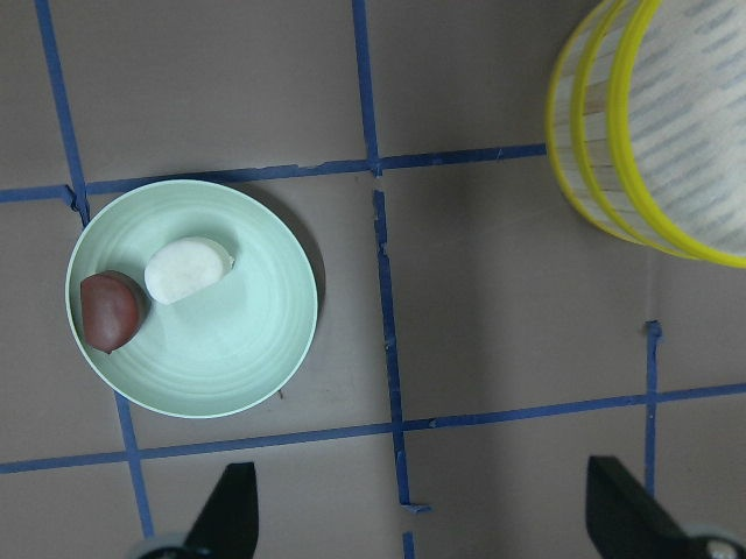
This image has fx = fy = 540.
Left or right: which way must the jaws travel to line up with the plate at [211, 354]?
Left
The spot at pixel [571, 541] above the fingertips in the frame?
No
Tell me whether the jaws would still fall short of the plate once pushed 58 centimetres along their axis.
No
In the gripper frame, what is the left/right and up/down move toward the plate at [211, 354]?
15.8 centimetres to the left, 4.1 centimetres down
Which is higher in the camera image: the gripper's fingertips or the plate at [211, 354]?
The plate at [211, 354]
